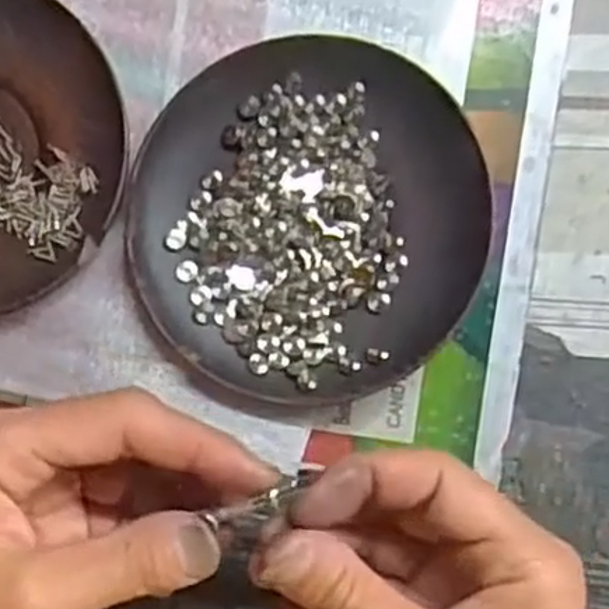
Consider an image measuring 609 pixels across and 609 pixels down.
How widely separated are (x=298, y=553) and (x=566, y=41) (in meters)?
0.20

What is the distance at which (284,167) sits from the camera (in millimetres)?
317

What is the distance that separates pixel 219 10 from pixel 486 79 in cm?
9.6

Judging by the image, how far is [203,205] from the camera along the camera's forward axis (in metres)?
0.32

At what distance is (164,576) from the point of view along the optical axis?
246mm

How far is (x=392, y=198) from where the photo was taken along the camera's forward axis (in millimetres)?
316

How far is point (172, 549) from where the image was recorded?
0.25 metres

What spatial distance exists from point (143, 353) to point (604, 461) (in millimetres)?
161

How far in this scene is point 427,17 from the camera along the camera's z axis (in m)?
0.33

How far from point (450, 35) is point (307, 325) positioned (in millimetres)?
111

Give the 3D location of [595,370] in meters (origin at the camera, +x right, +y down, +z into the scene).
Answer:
(0.098, 0.023, 0.322)

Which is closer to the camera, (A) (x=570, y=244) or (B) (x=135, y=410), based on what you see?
(B) (x=135, y=410)

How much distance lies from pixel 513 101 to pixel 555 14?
3.1 centimetres

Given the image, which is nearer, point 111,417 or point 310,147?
point 111,417

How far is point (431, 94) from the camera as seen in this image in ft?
1.02

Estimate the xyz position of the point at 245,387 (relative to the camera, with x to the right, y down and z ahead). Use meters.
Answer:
(-0.020, 0.028, 0.308)

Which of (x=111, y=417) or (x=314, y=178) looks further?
(x=314, y=178)

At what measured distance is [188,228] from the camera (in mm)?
317

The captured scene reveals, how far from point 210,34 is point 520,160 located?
0.381ft

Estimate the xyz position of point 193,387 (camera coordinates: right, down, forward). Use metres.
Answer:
(-0.038, 0.028, 0.311)

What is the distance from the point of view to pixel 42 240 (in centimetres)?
31.9
